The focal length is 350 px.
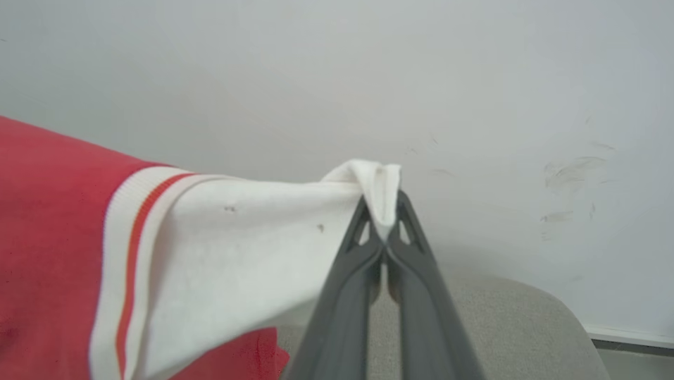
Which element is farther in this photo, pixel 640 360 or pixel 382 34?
pixel 640 360

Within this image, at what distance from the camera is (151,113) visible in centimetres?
53.3

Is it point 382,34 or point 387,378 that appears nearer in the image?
point 387,378

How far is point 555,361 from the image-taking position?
0.37 metres

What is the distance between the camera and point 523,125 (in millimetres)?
453

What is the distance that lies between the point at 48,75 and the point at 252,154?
1.004ft

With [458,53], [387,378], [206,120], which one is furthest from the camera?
[206,120]

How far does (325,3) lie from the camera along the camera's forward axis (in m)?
0.41

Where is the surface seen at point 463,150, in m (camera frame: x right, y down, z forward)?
(0.188, -0.059, 0.492)

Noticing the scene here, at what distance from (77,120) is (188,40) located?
24.6cm

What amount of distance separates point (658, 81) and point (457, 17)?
0.28 metres

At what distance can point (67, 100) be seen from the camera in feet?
1.78

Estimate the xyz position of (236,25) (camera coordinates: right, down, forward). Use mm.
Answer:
(-125, -206, 438)

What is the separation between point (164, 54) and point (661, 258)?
0.89m

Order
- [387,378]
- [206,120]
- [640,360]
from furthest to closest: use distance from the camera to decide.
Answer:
[640,360]
[206,120]
[387,378]

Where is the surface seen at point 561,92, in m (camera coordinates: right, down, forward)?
(0.298, -0.130, 0.418)

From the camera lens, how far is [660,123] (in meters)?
0.42

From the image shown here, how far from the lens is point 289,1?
0.41 m

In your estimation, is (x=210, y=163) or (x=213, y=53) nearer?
(x=213, y=53)

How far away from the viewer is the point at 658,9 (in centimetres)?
34.1

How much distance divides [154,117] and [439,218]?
472 mm

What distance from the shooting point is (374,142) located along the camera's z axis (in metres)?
0.51

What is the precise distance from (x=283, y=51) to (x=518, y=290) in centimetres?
45.5
